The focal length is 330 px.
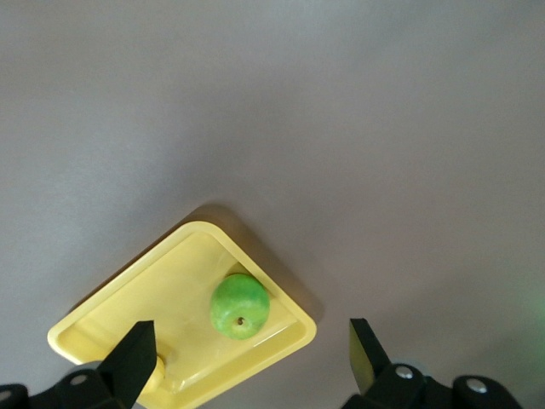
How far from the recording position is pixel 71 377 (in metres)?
0.103

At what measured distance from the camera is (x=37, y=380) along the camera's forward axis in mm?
560

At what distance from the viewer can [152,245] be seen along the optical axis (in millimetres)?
445

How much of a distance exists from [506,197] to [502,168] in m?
0.044

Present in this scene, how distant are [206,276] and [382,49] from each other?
0.361 m

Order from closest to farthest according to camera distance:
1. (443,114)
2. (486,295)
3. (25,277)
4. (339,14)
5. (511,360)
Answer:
(339,14) < (443,114) < (25,277) < (486,295) < (511,360)

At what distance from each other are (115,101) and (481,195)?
1.515ft

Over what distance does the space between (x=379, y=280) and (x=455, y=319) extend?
159 mm

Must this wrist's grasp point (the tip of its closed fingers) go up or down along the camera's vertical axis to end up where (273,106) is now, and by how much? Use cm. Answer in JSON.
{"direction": "up", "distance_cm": 17.1}

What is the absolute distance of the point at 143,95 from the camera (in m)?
0.361

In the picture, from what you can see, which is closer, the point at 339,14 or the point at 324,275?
the point at 339,14

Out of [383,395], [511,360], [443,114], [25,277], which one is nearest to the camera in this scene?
[383,395]

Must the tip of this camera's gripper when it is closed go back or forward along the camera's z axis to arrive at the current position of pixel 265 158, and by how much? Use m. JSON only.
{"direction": "forward", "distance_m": 0.233}

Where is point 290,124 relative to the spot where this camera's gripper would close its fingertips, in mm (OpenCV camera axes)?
(30, -153, 216)

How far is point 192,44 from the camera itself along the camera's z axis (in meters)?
0.340

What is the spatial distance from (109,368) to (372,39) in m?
0.362

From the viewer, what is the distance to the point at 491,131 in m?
0.388

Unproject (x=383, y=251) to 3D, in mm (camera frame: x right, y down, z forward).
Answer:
(153, 64, 461)

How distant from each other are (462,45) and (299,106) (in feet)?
0.601

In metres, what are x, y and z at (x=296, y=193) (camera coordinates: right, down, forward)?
(0.028, -0.015, 0.418)

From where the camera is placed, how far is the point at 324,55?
1.141ft

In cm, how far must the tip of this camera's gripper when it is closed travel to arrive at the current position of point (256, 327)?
28.4

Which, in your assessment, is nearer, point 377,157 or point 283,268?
point 377,157

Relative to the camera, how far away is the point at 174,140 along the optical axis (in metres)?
0.384

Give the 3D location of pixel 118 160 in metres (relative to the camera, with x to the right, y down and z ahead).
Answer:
(-0.187, -0.054, 0.393)

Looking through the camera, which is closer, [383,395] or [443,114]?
[383,395]

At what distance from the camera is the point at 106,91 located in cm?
35.8
